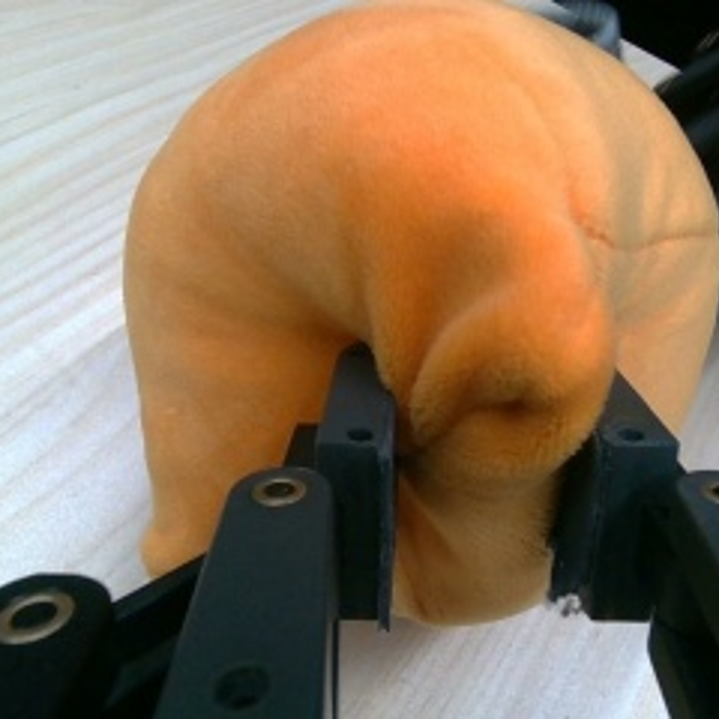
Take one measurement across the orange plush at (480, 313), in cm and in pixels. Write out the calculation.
Real span ≈ 10.1 cm
Opposite edges: (127, 313), (714, 313)
Span in pixels = 714 - 127 = 587 px
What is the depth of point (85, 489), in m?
0.158
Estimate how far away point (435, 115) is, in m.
0.078
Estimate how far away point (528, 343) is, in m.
0.072
